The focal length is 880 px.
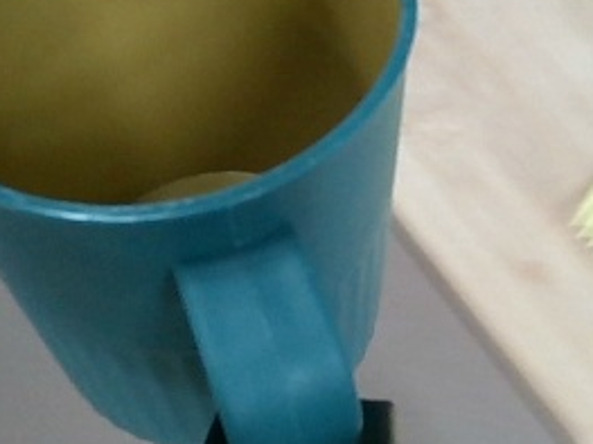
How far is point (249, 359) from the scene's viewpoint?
117 mm

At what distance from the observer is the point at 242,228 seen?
12.0 cm

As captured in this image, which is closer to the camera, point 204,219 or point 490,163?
point 204,219

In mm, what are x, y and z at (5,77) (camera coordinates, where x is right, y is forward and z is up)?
(-54, 164, 27)

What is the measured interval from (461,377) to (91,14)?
21.9 cm

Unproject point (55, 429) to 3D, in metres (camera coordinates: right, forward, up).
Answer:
(-0.087, 0.331, -0.075)

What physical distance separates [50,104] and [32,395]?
0.605 feet

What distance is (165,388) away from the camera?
156 millimetres

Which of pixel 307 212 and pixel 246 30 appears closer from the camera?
pixel 307 212

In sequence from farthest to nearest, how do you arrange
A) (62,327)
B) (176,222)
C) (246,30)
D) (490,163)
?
(490,163)
(246,30)
(62,327)
(176,222)

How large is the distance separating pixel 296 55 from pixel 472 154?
17.1 cm

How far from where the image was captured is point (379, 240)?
0.155 m

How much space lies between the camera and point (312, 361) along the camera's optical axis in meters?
0.116

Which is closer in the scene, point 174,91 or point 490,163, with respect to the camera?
point 174,91

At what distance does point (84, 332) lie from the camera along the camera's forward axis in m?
0.143

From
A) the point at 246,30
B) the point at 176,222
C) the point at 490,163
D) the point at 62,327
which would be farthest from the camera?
the point at 490,163

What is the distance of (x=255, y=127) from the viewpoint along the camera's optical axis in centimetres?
21.1

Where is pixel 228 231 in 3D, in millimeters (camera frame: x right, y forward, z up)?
(-9, 119, -1)

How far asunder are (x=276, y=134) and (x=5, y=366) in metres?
0.178

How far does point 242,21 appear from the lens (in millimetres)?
184

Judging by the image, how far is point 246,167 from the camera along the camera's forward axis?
0.735 feet
